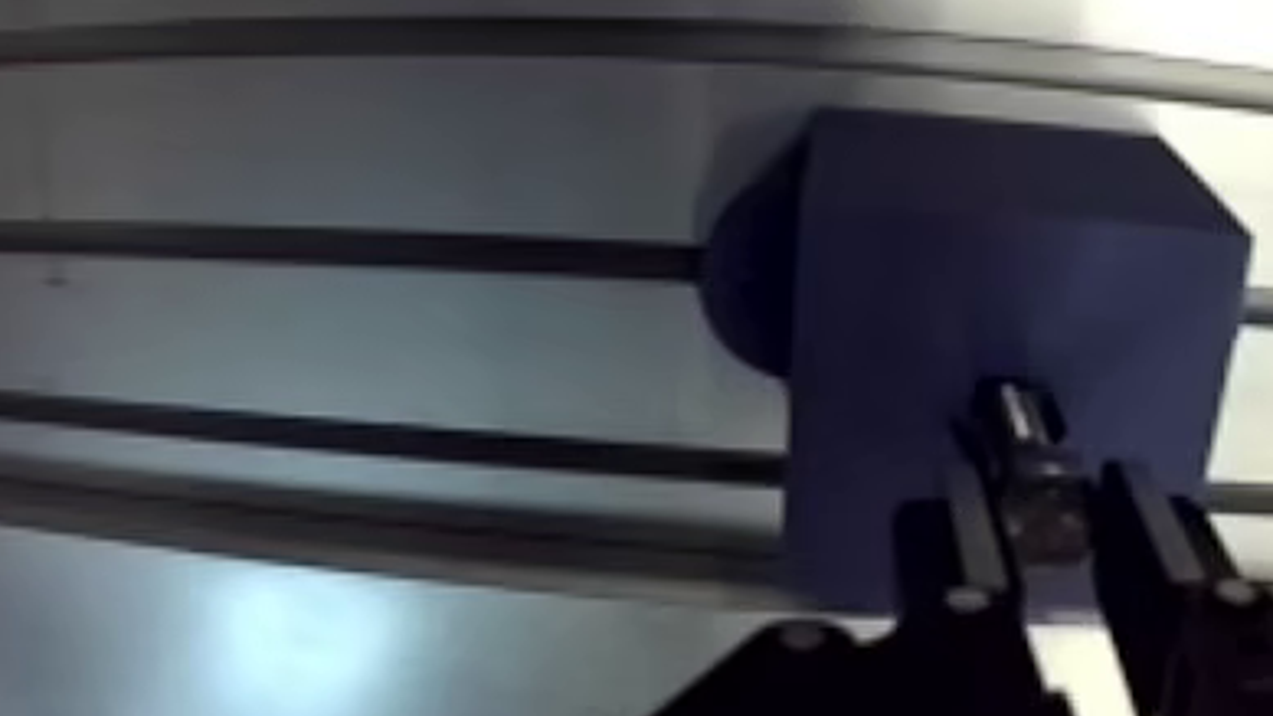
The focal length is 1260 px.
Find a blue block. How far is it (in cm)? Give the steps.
Location: (1003, 289)
Opposite edges: (785, 382), (1246, 234)
Span in pixels = √((1246 - 785)² + (382 - 234)²) = 484 px
Real span ≈ 8.1 cm
Distance = focal length × real span / span in pixels = 1260 × 8.1 / 484 = 21.1 cm
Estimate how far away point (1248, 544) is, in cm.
30.2
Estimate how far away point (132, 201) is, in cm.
27.0
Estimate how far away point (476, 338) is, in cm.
28.5
